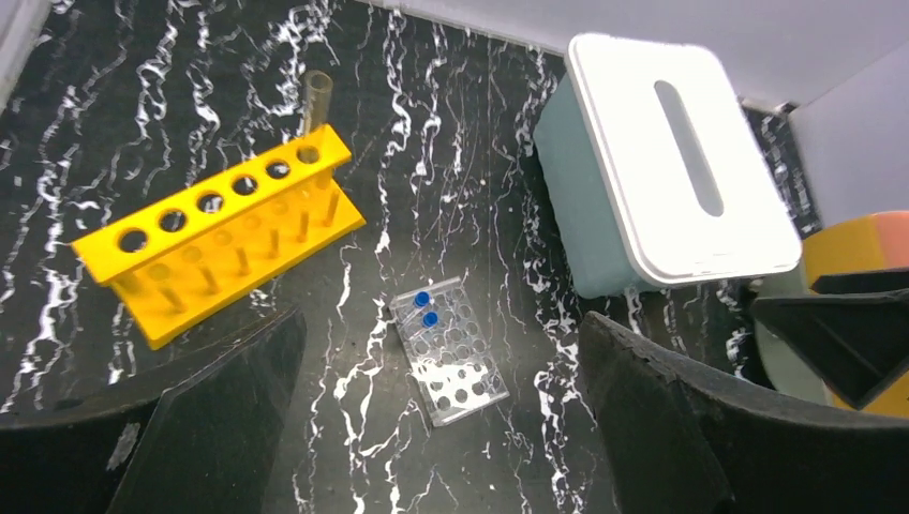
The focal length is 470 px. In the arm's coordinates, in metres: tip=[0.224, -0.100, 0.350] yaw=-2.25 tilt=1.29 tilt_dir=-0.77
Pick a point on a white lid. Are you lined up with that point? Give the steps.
White lid: at (689, 245)
Going straight down, the gripper lands at: (335, 408)
Gap right in the image ≈ 0.300 m
Gap up in the image ≈ 0.143 m
Image right, in the arm's axes = (cos(yaw), sin(yaw)) = (cos(-2.25), sin(-2.25)) = (-0.628, -0.778)
Image up, in the arm's axes = (-sin(yaw), cos(yaw)) = (0.778, -0.628)
Move = gap right × image right + gap up × image up = 0.300 × (-0.628, -0.778) + 0.143 × (0.778, -0.628) = (-0.077, -0.323) m
Target = tip + move = (0.224, -0.100) + (-0.077, -0.323) = (0.147, -0.423) m
Length of the move = √((-0.077)² + (-0.323)²) = 0.332 m
Lined up (within 0.02 m)? 0.332 ≥ 0.02, so no
